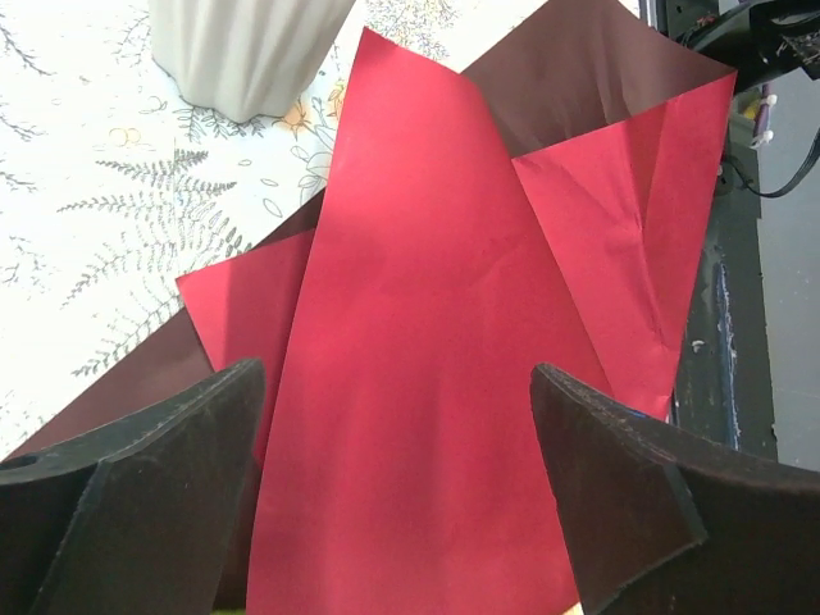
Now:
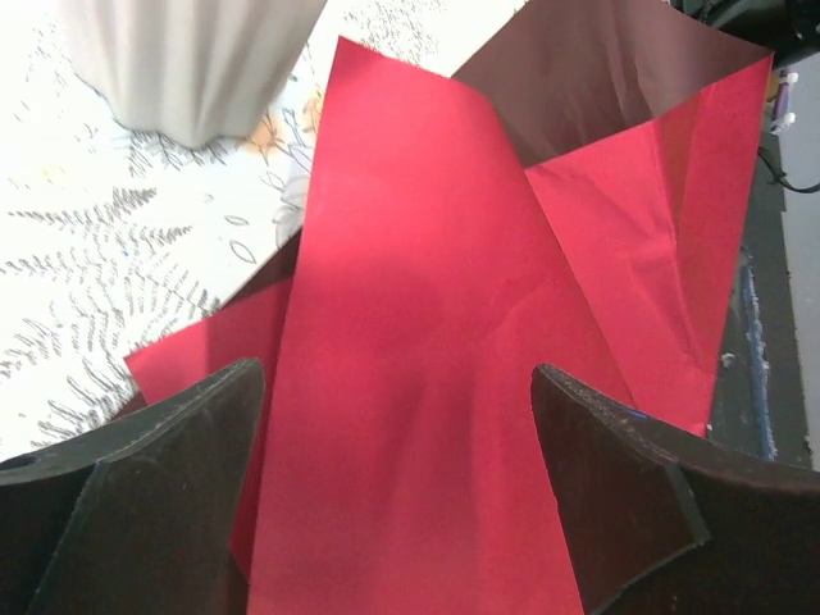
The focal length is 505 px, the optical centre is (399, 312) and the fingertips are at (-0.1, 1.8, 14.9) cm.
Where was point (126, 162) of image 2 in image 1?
[186, 129]
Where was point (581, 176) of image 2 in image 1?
[559, 167]
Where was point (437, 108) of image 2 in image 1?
[440, 95]
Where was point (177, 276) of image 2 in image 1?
[220, 221]
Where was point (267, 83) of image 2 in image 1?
[300, 75]
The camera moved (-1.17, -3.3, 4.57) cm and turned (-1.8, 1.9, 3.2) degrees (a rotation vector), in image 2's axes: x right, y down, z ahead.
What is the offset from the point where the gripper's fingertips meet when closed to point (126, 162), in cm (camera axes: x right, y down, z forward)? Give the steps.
Match in image 1: (186, 129)
Lens distortion: small
Without the rotation = (186, 129) rotated by (1.8, -1.9, -3.2) degrees = (153, 121)
Shift in y = 121 - 162 = -41 px
Pixels from centre = 121 - 312 = -191 px
Depth = (focal length * move down - pixels from centre * move ahead) / shift = (505 * (-3.3) - (-191) * 4.57) / (-41) = (-1666.5 - (-872.87)) / (-41) = -793.63 / (-41) = 19.4 cm
Right of the camera: about -10.7 cm
Down from the camera: about -5.8 cm
From the fingertips = (right, down, depth) - fingertips = (-10.7, -5.8, 19.4) - (-0.1, 1.8, 14.9) = (-10.6, -7.6, 4.5) cm
If I closed now, would that point be between the fingertips? no
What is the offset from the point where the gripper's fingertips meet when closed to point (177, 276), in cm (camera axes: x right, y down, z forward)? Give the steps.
Match in image 1: (220, 221)
Lens distortion: small
Without the rotation = (220, 221) rotated by (1.8, -1.9, -3.2) degrees = (194, 214)
Shift in y = 214 - 276 = -62 px
Pixels from centre = 214 - 312 = -98 px
Depth = (focal length * move down - pixels from centre * move ahead) / shift = (505 * (-3.3) - (-98) * 4.57) / (-62) = (-1666.5 - (-447.86)) / (-62) = -1218.64 / (-62) = 19.7 cm
Right of the camera = (x - centre x) * depth / focal length = (177 - 399) * 19.7 / 505 = -8.7 cm
Down from the camera = (y - centre y) * depth / focal length = (276 - 312) * 19.7 / 505 = -1.4 cm
From the fingertips = (right, down, depth) - fingertips = (-8.7, -1.4, 19.7) - (-0.1, 1.8, 14.9) = (-8.6, -3.2, 4.8) cm
If I closed now, would that point be between the fingertips? no
